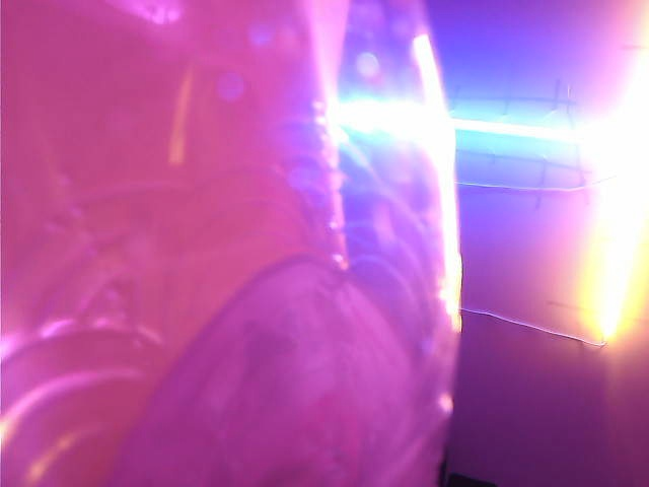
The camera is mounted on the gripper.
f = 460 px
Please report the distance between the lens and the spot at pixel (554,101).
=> 4.6 feet.
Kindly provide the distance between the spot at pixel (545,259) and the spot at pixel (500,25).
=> 2.4 feet.
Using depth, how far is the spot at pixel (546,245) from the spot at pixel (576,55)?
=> 1.9 feet.
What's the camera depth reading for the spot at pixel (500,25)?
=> 4.7 feet.
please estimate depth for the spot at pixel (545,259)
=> 4.8 feet.
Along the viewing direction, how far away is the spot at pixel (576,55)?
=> 4.5 feet.
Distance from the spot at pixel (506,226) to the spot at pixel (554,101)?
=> 1.3 feet.
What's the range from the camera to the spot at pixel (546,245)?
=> 4.8 feet.
